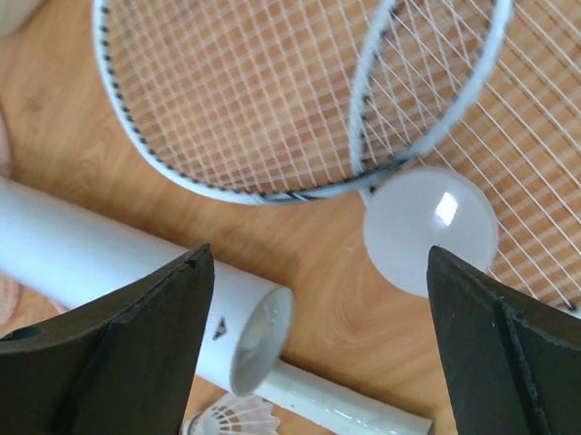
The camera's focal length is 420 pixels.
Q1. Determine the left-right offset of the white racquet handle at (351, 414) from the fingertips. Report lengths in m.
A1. 0.018 right

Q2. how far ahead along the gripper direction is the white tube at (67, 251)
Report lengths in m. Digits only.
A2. 0.066

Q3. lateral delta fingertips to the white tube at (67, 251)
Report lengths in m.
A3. 0.164 left

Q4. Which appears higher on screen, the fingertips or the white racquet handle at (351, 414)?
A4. the fingertips

